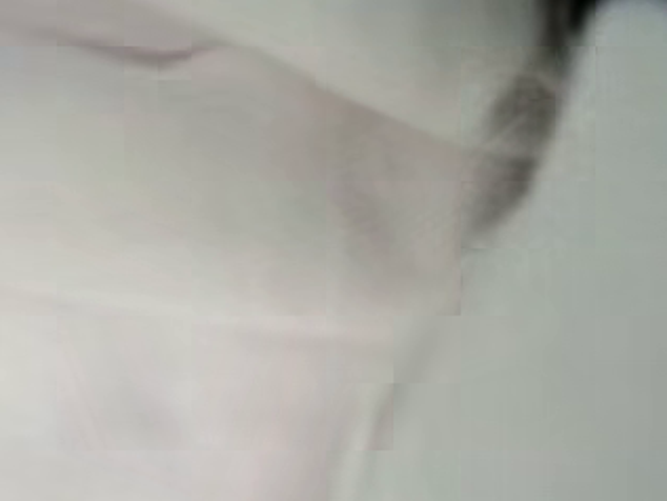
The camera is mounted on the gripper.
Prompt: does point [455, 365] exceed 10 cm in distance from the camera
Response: no

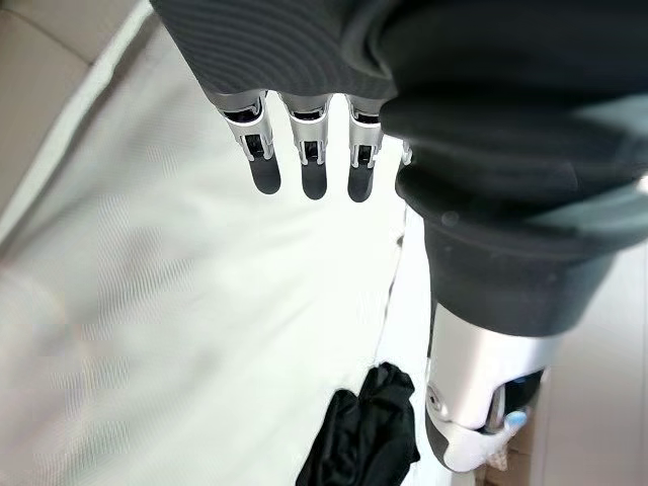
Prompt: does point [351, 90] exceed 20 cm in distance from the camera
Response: no

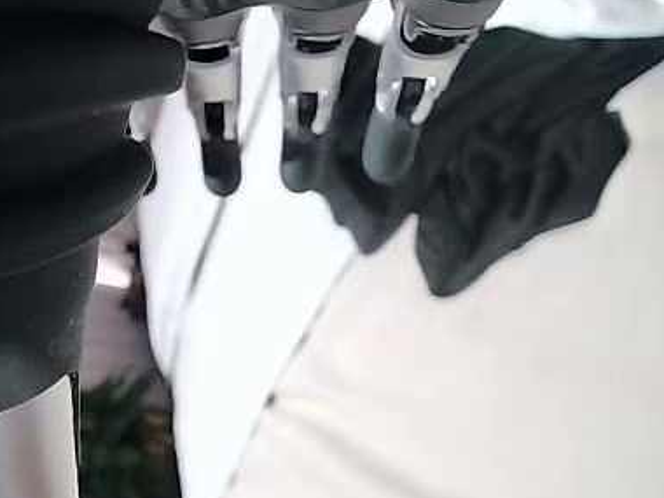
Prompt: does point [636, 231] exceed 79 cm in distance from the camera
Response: no

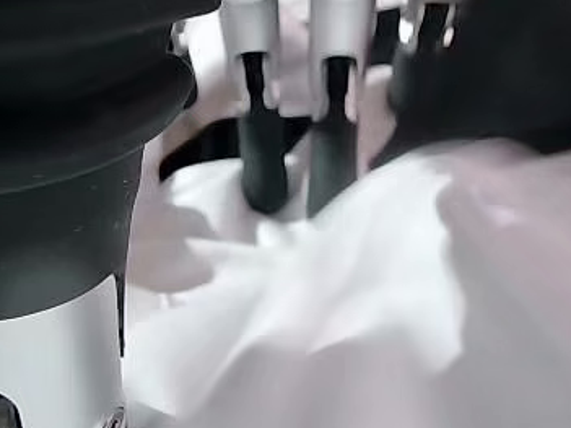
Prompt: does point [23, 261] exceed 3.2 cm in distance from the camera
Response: yes

